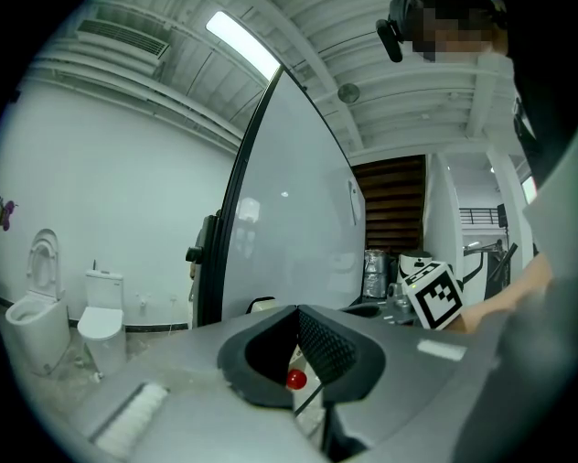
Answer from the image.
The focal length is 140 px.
* **the point at (187,287) depth (from camera) (meters):** 1.47
* **the point at (227,170) distance from viewpoint (meters):** 1.96
* **measured depth of the point at (201,150) (meters):** 1.64
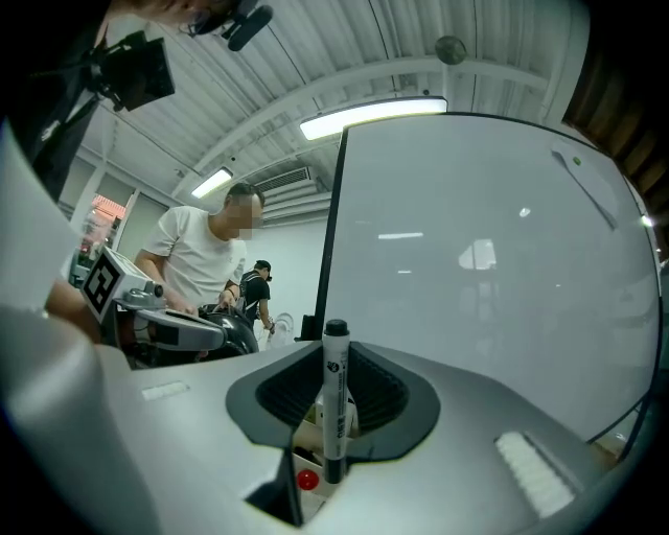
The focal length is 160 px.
* **the point at (309,195) depth (from camera) (meters):** 2.33
* **the white marker at (335,402) distance from viewpoint (meters):** 0.09
* **measured depth of the point at (313,264) (meters):** 2.58
